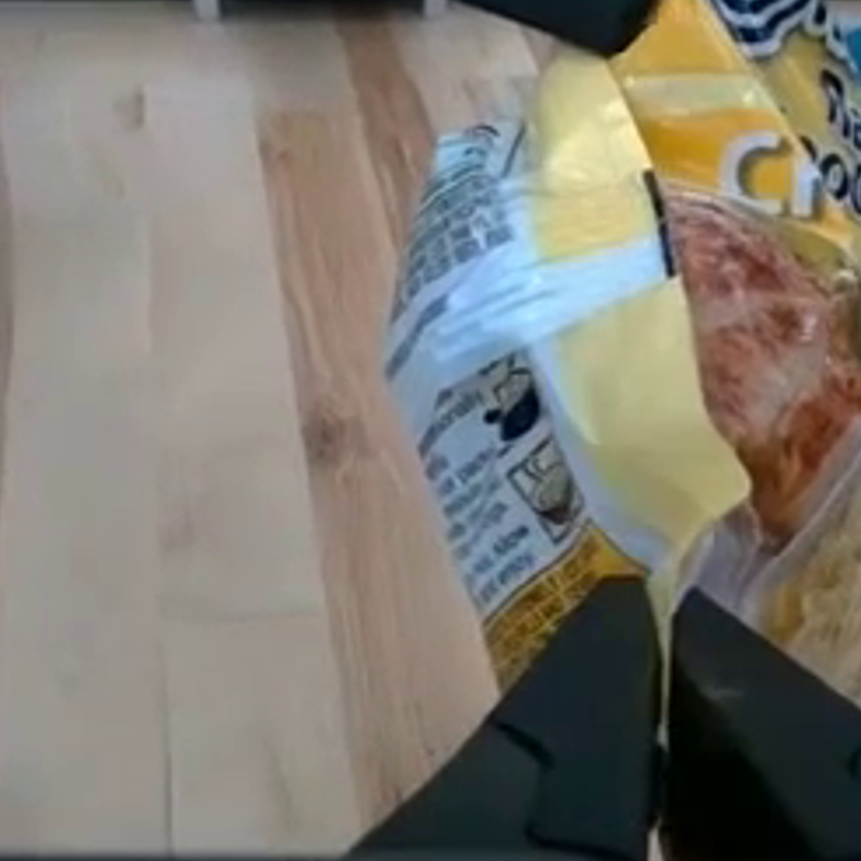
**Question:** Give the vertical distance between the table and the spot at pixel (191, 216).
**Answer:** 0.000 meters

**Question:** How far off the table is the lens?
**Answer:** 0.271 meters

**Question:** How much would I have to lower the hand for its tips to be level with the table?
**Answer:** 0.180 meters

